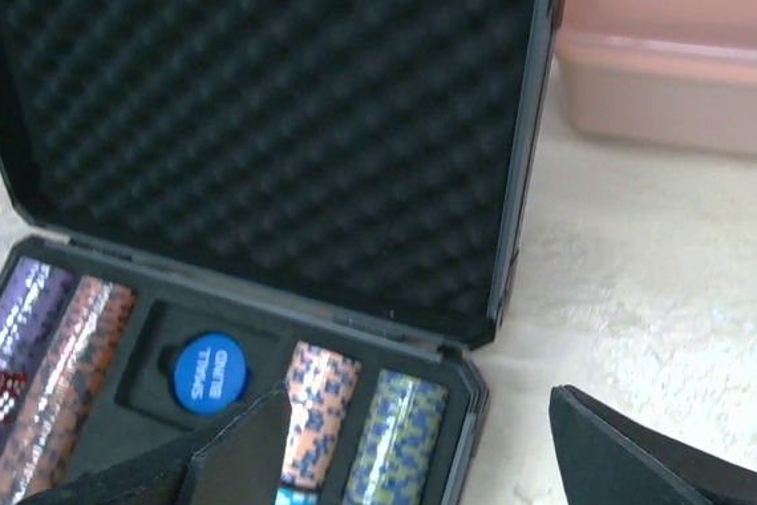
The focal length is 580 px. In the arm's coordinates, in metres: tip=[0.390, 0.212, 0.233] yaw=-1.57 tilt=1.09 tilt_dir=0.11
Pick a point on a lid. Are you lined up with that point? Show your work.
Lid: at (259, 88)
Where the gripper would land, going straight down: (496, 429)
Gap right in the picture ≈ -0.103 m
Gap up in the picture ≈ 0.165 m
Picture right, in the arm's axes = (cos(yaw), sin(yaw)) = (cos(-1.57), sin(-1.57)) = (0.001, -1.000)
Picture up, in the arm's axes = (-sin(yaw), cos(yaw)) = (1.000, 0.001)
Move = gap right · picture right + gap up · picture up = -0.103 · (0.001, -1.000) + 0.165 · (1.000, 0.001) = (0.165, 0.103) m
Goal = tip + move = (0.390, 0.212) + (0.165, 0.103) = (0.555, 0.315) m
Distance to move = √(0.165² + 0.103²) = 0.195 m
Lined up (within 0.02 m)? 0.195 ≥ 0.02, so no
